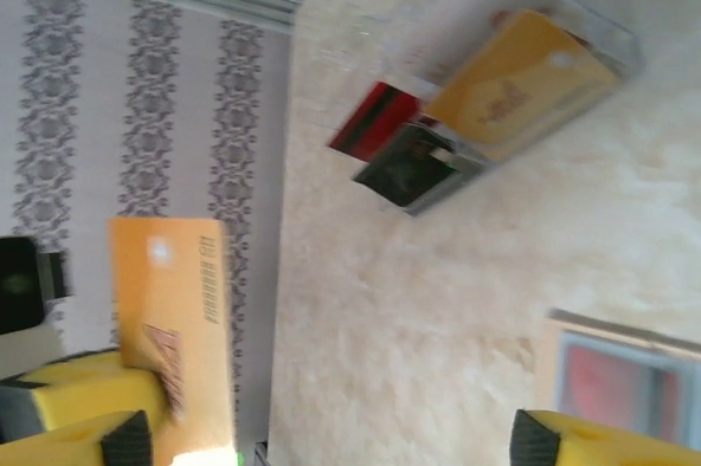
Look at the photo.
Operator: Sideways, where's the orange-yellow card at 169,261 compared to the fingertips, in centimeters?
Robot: left by 4.9
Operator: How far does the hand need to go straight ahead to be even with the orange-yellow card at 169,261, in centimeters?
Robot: 5.9
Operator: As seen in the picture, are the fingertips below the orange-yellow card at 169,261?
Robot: yes
